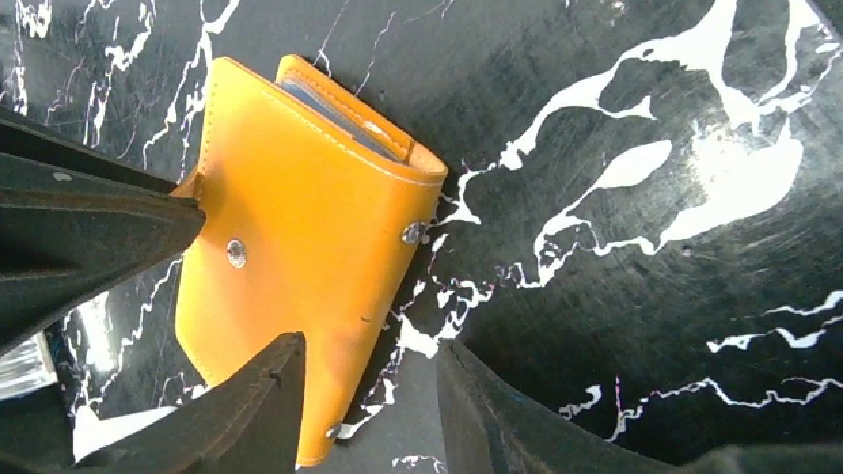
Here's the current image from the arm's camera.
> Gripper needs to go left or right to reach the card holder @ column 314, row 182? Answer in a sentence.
Horizontally, the card holder is offset from the gripper to the left.
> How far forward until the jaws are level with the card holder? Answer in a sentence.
Along the gripper's pointing direction, the card holder lies ahead of the fingertips by 3.4 centimetres.
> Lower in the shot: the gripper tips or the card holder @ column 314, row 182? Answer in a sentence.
The gripper tips are lower in the shot.
